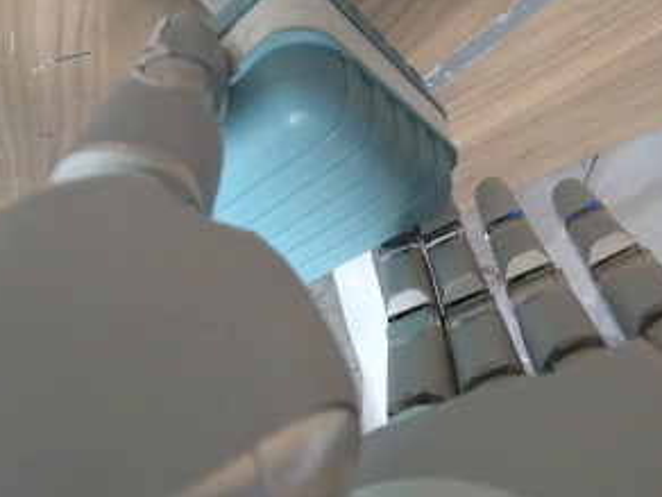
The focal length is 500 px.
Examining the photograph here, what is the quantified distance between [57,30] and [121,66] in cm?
3.6

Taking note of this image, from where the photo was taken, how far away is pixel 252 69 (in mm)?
109

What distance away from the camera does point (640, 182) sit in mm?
446

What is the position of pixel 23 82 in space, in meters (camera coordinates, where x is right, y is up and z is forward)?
(-0.158, 0.080, 0.304)

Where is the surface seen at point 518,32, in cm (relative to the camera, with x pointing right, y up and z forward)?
(10.8, 11.4, 27.5)

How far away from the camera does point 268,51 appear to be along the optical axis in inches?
4.27

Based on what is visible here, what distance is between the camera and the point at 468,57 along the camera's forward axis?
0.299 m

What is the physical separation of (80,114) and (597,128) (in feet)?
1.299

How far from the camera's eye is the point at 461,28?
0.269 m

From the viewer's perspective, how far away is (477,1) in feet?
0.810

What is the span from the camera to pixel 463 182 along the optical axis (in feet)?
1.776

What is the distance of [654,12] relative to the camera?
25.9 cm

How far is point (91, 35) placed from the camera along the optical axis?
0.266 metres

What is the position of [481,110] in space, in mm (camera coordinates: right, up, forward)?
(115, 96, 368)
